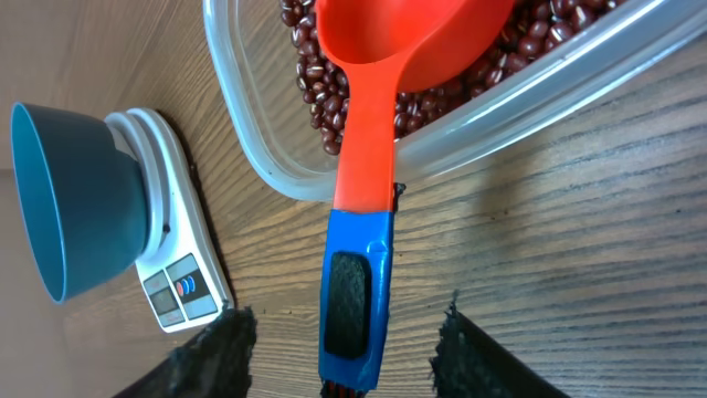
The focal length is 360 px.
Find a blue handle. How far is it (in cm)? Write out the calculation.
Pixel: (359, 236)
Edges: (320, 298), (388, 302)
Span in pixels = sqrt((388 - 320)**2 + (302 - 298)**2) = 68 px
Physical span ~ 1.7 cm
Distance = focal length * physical span / span in pixels = 360 * 1.7 / 68 = 9.0 cm
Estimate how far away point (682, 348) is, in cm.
12.1
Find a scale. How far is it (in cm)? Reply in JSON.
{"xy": [180, 271], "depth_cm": 32.7}
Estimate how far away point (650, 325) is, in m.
0.125
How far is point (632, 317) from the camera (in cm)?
12.8
